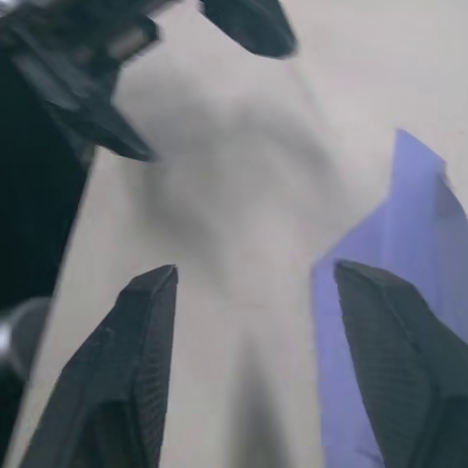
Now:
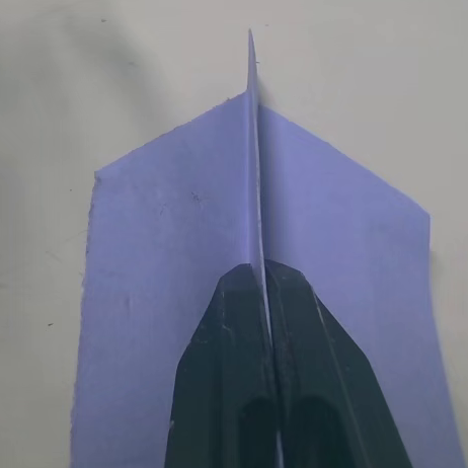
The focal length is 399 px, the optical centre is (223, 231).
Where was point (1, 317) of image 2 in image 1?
[258, 333]
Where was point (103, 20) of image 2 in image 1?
[310, 95]
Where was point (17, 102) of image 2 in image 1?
[250, 166]
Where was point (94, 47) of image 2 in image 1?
[304, 118]
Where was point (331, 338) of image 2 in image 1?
on the gripper
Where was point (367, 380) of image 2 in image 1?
on the gripper
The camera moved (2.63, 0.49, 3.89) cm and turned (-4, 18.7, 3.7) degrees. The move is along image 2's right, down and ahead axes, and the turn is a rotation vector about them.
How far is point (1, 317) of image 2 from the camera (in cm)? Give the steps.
Same point in image 1: (258, 333)
Lens distortion: small
With the camera's turn undone = (258, 333) rotated by (4, -18.7, -3.7) degrees = (132, 307)
Shift in x = 132 − 1 = 131 px
Pixels from centre = 132 − 223 = -91 px
Depth = (focal length × move right − pixels from centre × move ahead) / shift = (399 × 2.63 − (-91) × 3.89) / 131 = (1049.37 − (-353.99)) / 131 = 1403.36 / 131 = 10.7 cm
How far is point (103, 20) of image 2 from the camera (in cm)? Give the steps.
Same point in image 1: (310, 95)
Lens distortion: small
With the camera's turn undone = (310, 95) rotated by (4, -18.7, -3.7) degrees = (169, 64)
Shift in x = 169 − 103 = 66 px
Pixels from centre = 169 − 223 = -54 px
Depth = (focal length × move right − pixels from centre × move ahead) / shift = (399 × 2.63 − (-54) × 3.89) / 66 = (1049.37 − (-210.06)) / 66 = 1259.43 / 66 = 19.1 cm
